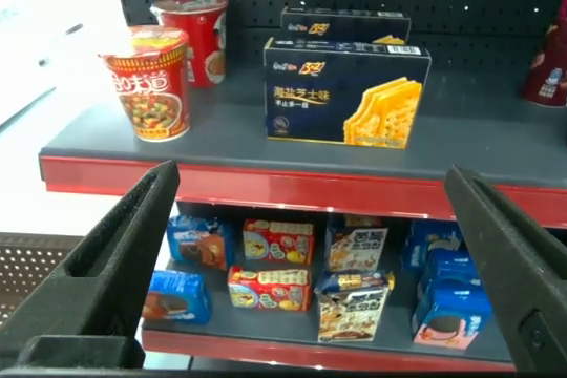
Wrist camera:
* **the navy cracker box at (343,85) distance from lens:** 0.33 m
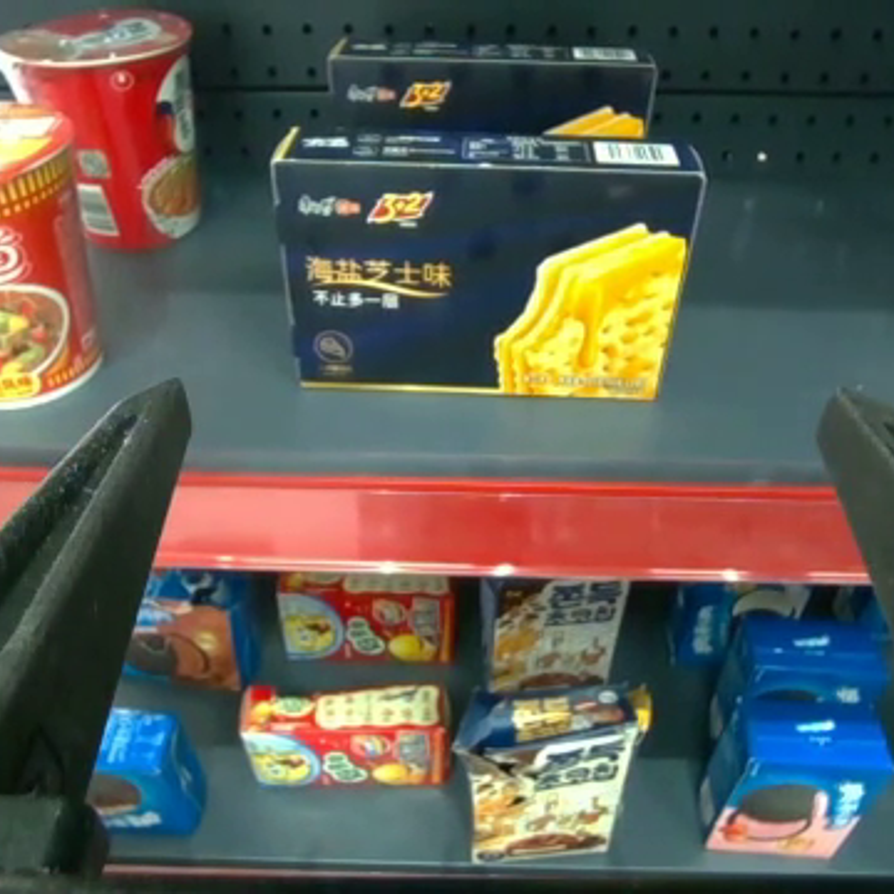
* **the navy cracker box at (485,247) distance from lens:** 0.30 m
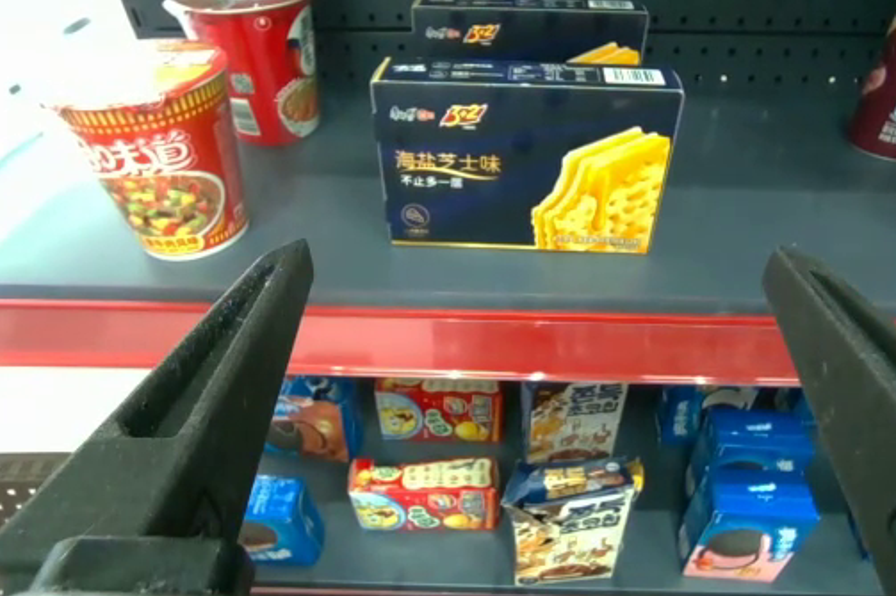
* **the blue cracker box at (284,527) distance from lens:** 0.56 m
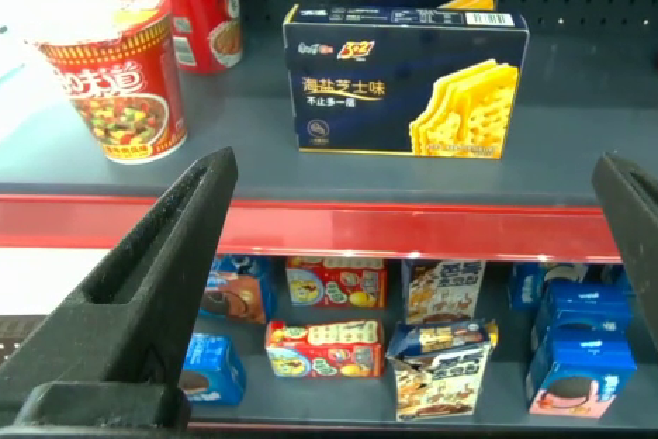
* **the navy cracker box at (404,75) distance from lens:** 0.30 m
